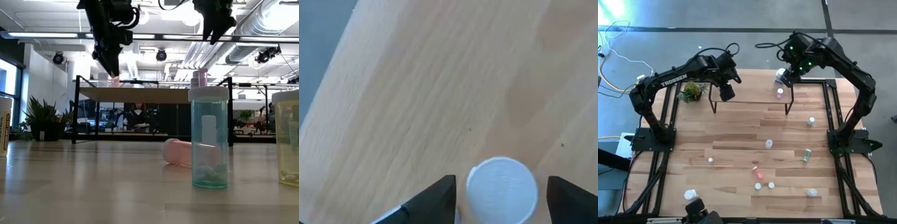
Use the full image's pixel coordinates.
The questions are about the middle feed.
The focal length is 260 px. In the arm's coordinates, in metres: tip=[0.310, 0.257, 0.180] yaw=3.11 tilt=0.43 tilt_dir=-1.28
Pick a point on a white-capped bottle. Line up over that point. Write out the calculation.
White-capped bottle: pixel (501, 193)
Where the gripper would land: (507, 188)
Offset right in the picture ~ -0.001 m
Offset up in the picture ~ 0.001 m
Picture right, in the arm's axes = (cos(yaw), sin(yaw)) = (cos(3.11), sin(3.11)) = (-1.000, 0.032)
Picture up, in the arm's axes = (-sin(yaw), cos(yaw)) = (-0.032, -1.000)
Move = offset right * picture right + offset up * picture up = -0.001 * (-1.000, 0.032) + 0.001 * (-0.032, -1.000) = (0.001, -0.001) m
New position = tip + move = (0.310, 0.257) + (0.001, -0.001) = (0.311, 0.256) m
Distance to move = sqrt(0.001**2 + (-0.001)**2) = 0.001 m
Lined up before the move (within 0.02 m)? 0.001 < 0.02, so yes
